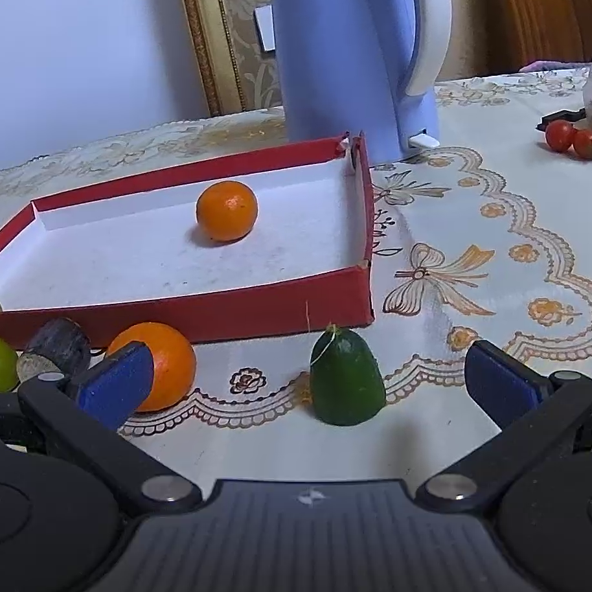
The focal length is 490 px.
(1) To get the orange near (x=173, y=352) to the horizontal middle of the wrist-camera image, which way does it need to be moved sideways?
Solution: right
(2) Is the green fruit near (x=346, y=381) sitting left or right of the orange near (x=173, y=352) in the photo?
Solution: right
(3) Please say whether the green fruit near (x=346, y=381) is narrow enough for gripper fingers that open to 0.015 m.
Solution: no
